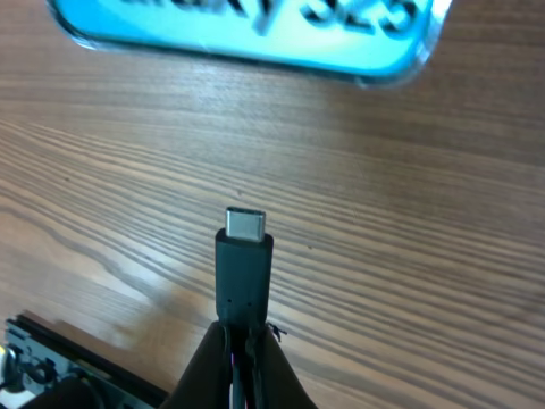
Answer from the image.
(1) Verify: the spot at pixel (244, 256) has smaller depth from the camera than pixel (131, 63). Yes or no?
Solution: Yes.
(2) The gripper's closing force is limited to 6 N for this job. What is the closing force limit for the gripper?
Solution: 6 N
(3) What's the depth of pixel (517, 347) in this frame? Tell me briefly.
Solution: 24.4 cm, roughly.
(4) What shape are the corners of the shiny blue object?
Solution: The corners of the shiny blue object are rounded.
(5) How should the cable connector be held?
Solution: Gently, by its plastic housing.
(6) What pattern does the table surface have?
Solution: It has a wood grain pattern of streaky, curving lines.
